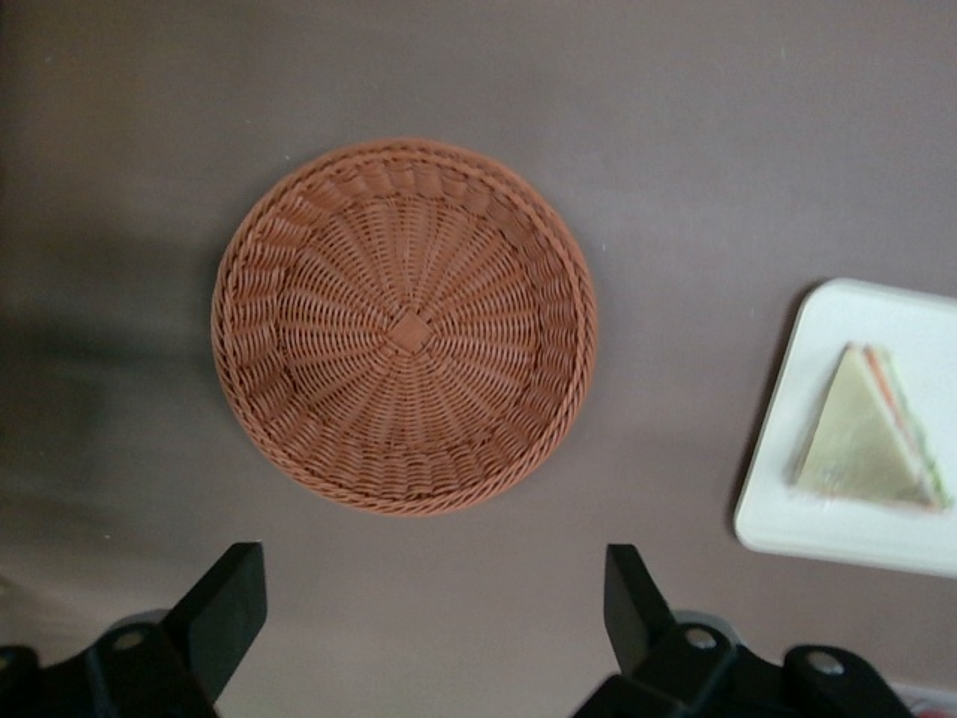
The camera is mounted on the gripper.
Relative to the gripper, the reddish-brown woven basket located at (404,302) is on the left.
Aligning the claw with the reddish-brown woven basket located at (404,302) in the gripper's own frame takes 2.0in to the left and 2.0in up.
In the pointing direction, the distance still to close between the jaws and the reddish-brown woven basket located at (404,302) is 12.9in.
